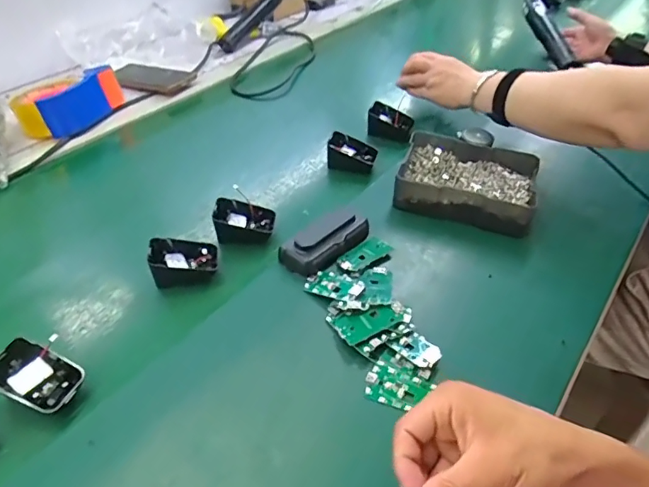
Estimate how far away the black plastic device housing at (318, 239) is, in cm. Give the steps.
Opposite edges: (286, 268), (361, 216)
True span ≈ 9.8 cm
Apparent span = sqrt((361 - 286)^2 + (268 - 216)^2) = 91 px
Focal length ≈ 490 px
Depth = focal length * true span / apparent span = 490 * 9.8 / 91 = 52.8 cm
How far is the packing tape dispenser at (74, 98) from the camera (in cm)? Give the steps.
Opposite edges: (19, 123), (120, 86)
True span ≈ 16.7 cm
Apparent span = sqrt((120 - 19)^2 + (123 - 86)^2) = 108 px
Depth = focal length * true span / apparent span = 490 * 16.7 / 108 = 75.8 cm
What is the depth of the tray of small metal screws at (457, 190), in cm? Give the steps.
Opposite edges: (398, 169), (537, 198)
True span ≈ 17.5 cm
Apparent span = sqrt((537 - 398)^2 + (198 - 169)^2) = 142 px
Depth = focal length * true span / apparent span = 490 * 17.5 / 142 = 60.4 cm
